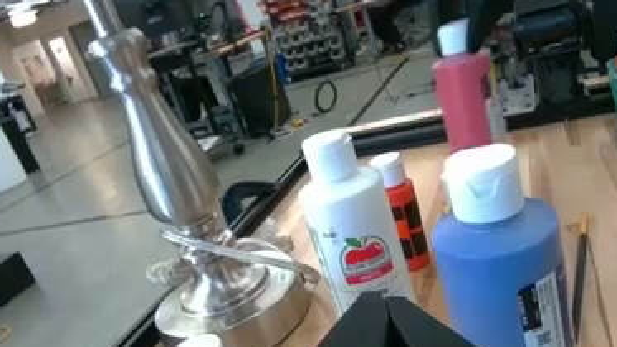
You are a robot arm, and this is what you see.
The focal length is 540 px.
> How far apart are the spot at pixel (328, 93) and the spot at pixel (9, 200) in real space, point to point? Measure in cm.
252.5 centimetres
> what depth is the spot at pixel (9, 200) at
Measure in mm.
4107 millimetres
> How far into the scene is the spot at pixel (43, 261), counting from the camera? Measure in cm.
287.7 centimetres
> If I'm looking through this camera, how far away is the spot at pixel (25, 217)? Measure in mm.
3662 millimetres
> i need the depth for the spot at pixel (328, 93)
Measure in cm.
407.8 centimetres
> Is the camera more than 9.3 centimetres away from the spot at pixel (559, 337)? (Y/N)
Y
